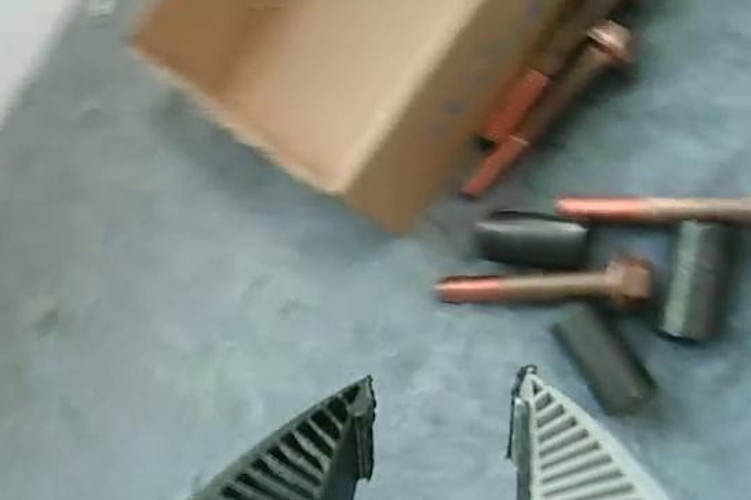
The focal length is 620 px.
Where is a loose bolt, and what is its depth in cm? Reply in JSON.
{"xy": [542, 287], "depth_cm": 20.4}
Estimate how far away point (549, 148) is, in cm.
22.4
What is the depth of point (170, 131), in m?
0.328
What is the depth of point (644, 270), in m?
0.190
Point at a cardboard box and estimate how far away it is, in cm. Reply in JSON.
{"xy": [383, 161], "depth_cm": 20.7}
